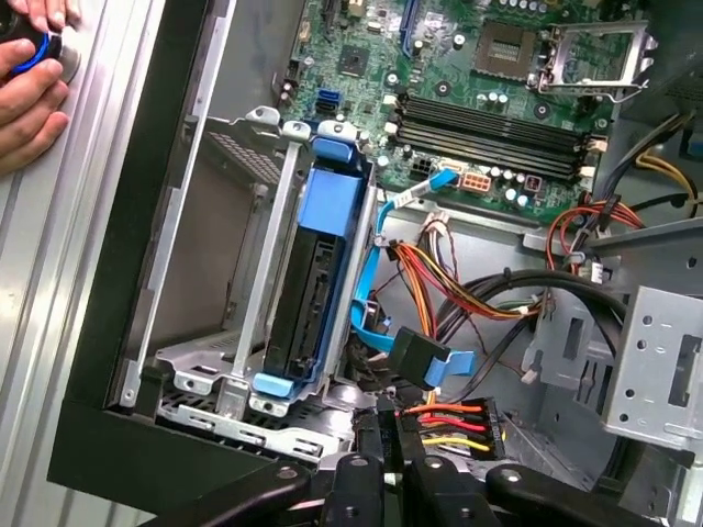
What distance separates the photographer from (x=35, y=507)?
0.361 m

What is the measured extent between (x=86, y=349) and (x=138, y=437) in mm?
43

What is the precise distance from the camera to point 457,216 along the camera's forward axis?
334 mm

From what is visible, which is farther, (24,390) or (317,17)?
(24,390)

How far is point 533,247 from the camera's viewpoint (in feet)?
1.065

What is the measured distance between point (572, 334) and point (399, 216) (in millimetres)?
148

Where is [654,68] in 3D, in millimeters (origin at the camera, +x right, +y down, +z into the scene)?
(203, -134, 287)

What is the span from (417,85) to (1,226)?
1.215 feet

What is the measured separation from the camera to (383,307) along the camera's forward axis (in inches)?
13.37

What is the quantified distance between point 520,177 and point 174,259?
240 millimetres

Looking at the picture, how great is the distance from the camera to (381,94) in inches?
13.12

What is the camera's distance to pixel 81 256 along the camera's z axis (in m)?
0.365

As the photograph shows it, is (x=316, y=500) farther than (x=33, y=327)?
No

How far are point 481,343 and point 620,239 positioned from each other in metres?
0.120

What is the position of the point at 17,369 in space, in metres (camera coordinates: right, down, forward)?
(-0.285, 0.086, 0.365)

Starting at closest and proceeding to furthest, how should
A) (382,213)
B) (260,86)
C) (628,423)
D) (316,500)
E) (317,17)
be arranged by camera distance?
(316,500)
(628,423)
(382,213)
(260,86)
(317,17)

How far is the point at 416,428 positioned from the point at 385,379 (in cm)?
13.6

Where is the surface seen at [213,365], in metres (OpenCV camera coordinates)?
(-0.069, 0.048, 0.216)

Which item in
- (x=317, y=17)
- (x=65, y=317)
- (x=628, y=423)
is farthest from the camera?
(x=65, y=317)

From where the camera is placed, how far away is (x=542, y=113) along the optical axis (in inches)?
12.73

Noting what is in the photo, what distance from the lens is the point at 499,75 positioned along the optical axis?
1.062 ft

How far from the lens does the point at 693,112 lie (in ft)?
0.983
